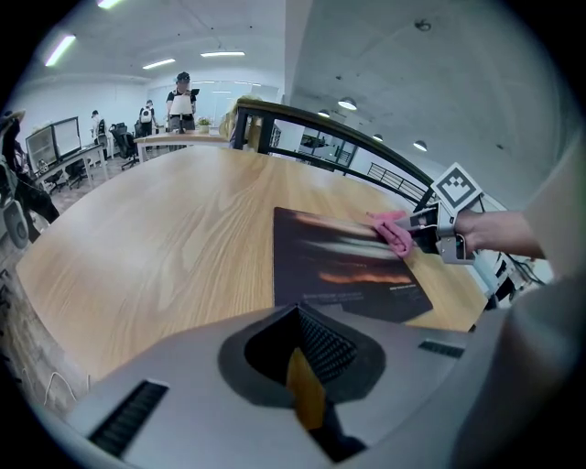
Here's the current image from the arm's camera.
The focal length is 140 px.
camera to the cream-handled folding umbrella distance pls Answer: I can't tell, because I don't see any cream-handled folding umbrella.
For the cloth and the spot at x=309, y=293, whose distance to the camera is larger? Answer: the cloth
